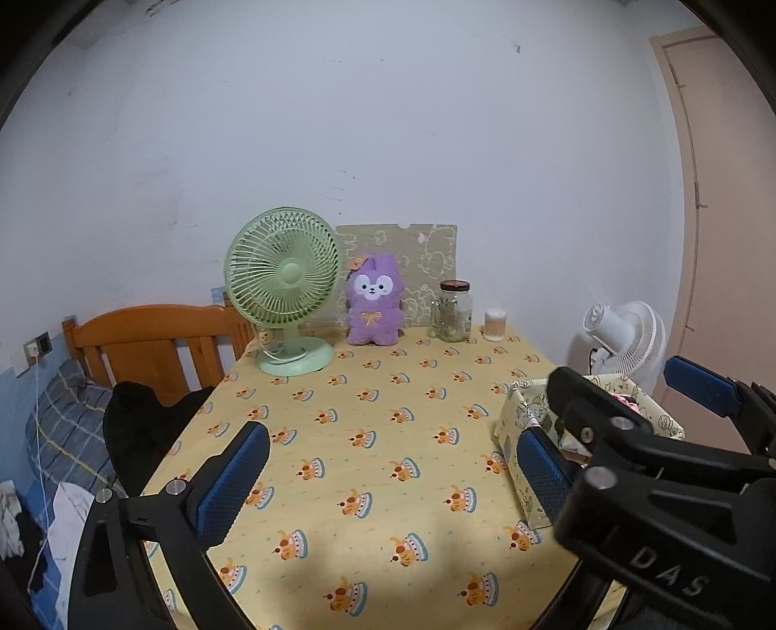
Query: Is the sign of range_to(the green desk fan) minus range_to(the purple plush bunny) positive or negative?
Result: negative
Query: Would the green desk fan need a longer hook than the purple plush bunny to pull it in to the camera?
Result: no
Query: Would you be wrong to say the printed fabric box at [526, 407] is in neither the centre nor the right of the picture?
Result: yes
